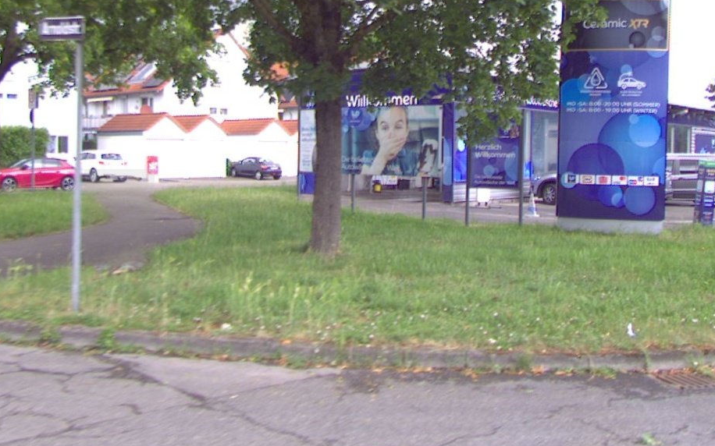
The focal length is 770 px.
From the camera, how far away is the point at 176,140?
4639 centimetres

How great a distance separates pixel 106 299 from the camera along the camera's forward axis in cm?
720

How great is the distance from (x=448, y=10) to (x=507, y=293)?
4408mm

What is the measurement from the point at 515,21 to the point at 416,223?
24.0ft

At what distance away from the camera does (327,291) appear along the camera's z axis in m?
7.38

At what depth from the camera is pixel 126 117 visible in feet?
156

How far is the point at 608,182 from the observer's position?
1540 centimetres

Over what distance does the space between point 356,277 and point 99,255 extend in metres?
3.43

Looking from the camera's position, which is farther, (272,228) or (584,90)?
(584,90)

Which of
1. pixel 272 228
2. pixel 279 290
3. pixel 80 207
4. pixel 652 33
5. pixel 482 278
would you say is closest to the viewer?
pixel 80 207

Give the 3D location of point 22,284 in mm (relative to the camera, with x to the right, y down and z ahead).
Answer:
(-3653, 643, 8402)

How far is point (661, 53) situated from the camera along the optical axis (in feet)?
49.5

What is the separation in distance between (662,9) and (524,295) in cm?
948

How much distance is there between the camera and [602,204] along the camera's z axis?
1546 centimetres

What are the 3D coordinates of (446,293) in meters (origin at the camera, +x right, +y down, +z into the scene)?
(0.88, 0.67, 7.74)

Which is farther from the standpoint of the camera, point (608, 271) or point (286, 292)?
point (608, 271)

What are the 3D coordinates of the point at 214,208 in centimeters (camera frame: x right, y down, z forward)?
(-317, -31, 1707)

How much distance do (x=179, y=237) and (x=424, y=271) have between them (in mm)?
4762

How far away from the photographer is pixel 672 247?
12392 millimetres

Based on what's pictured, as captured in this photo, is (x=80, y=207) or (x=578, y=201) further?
(x=578, y=201)

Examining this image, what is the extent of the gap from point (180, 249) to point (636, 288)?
577cm

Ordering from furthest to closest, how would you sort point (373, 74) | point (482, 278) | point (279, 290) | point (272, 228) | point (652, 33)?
point (652, 33), point (373, 74), point (272, 228), point (482, 278), point (279, 290)

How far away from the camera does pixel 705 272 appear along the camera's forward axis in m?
9.52
